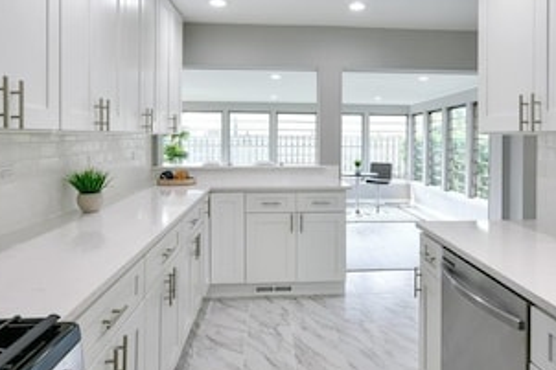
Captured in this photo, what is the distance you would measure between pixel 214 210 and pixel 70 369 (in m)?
2.90

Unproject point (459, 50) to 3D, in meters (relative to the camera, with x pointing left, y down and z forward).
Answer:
(-1.85, -1.36, 4.48)

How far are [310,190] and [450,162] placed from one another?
5.30m

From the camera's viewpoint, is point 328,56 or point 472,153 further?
point 472,153

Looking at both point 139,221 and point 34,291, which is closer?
point 34,291

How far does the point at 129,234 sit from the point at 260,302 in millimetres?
2062

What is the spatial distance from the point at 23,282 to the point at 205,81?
23.3 ft

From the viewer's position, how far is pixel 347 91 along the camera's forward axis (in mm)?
8836

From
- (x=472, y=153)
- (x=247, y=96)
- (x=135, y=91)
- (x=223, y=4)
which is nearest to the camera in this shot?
(x=135, y=91)

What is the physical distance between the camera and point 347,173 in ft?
36.2

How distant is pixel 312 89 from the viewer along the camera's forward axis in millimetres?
8828

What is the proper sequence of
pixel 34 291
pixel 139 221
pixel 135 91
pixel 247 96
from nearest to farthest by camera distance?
pixel 34 291 < pixel 139 221 < pixel 135 91 < pixel 247 96

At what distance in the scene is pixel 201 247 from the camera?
3.59 m

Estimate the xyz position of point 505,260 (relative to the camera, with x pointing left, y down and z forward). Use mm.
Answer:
(-838, 268, 1675)

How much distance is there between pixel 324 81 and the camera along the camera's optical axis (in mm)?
4489

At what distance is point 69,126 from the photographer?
200 cm

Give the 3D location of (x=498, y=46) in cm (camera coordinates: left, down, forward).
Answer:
(-108, -67, 214)

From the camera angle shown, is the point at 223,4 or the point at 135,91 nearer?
the point at 135,91

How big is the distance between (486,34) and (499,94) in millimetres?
348

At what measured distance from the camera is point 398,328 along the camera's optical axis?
340 cm

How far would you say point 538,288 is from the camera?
138cm

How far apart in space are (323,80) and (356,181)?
250 inches

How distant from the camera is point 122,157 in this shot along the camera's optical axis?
11.9 feet
